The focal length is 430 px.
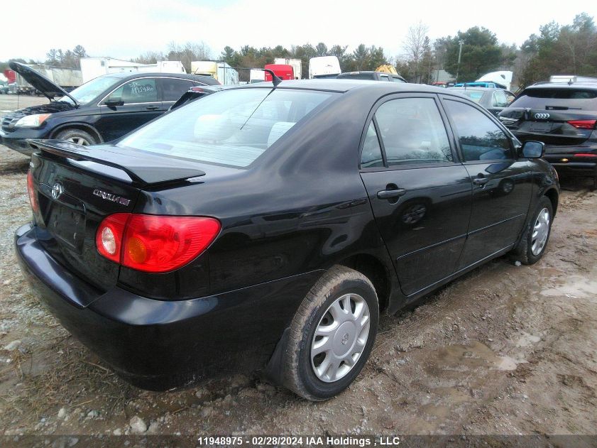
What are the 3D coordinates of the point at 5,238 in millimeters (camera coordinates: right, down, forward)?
(-2941, 149, 4329)

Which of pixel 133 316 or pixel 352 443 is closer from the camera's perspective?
pixel 133 316

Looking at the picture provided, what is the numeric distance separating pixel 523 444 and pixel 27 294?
3385 millimetres

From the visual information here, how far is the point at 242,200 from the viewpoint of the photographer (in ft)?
5.79

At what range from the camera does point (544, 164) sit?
402 centimetres

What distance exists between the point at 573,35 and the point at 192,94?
41961 mm

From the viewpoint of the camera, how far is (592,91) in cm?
682

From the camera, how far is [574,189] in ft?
25.2

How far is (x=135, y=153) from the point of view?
7.60 feet

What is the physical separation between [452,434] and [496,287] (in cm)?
192

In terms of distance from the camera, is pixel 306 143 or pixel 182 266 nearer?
pixel 182 266

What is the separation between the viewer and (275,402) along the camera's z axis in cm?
226

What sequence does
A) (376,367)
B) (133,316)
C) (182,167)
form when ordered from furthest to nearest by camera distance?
(376,367), (182,167), (133,316)

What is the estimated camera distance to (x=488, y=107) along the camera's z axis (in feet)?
35.3

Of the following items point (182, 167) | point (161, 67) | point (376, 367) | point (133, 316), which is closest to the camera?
point (133, 316)

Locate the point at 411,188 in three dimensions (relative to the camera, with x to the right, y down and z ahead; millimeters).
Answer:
(641, -202, 2446)

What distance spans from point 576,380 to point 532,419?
527 millimetres

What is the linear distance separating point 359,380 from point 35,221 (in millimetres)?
2019

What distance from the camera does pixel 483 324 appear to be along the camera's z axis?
3.11 meters

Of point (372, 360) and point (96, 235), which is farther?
point (372, 360)

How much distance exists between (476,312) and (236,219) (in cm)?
232

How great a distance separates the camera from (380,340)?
285cm

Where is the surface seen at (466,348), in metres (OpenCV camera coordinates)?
(1.10, 0.81, 2.81)
